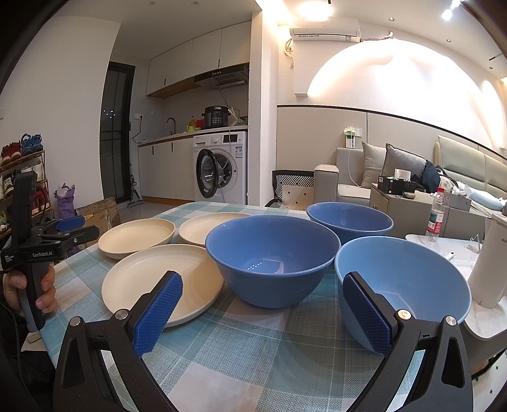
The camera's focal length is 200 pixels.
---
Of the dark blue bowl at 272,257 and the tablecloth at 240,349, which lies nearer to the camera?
The tablecloth.

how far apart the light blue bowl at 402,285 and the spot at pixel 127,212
273.4 cm.

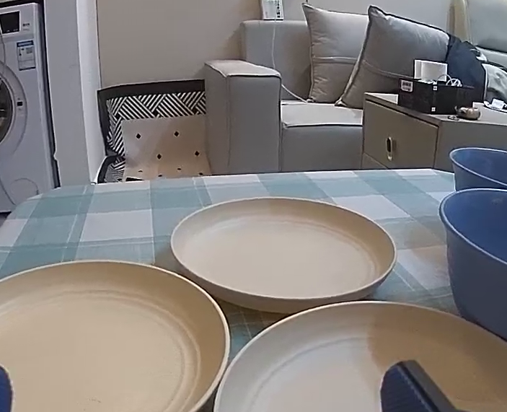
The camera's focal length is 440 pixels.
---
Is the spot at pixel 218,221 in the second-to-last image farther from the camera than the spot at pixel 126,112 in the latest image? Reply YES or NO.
NO.

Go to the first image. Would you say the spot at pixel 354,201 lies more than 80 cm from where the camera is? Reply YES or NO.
YES.

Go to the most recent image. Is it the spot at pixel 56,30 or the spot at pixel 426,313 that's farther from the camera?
The spot at pixel 56,30.

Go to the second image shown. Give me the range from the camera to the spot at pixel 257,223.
45.9 cm.

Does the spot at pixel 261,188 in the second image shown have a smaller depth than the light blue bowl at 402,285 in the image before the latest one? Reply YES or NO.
NO.

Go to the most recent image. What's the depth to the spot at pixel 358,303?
28.9 cm.

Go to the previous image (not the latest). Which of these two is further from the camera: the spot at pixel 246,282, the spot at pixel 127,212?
The spot at pixel 127,212.

